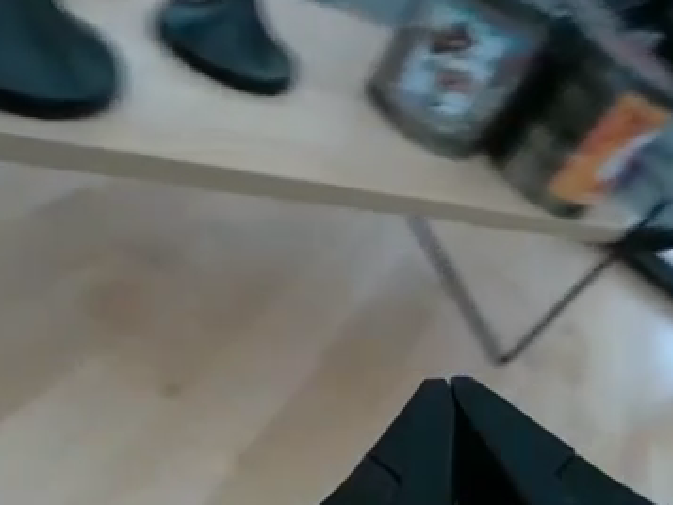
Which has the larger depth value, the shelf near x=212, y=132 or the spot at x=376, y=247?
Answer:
the spot at x=376, y=247
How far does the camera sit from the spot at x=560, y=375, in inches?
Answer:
19.4 in
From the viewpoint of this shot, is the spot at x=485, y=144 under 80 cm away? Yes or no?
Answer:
yes
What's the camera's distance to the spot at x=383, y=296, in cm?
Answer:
46.4 cm
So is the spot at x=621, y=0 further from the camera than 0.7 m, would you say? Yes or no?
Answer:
no
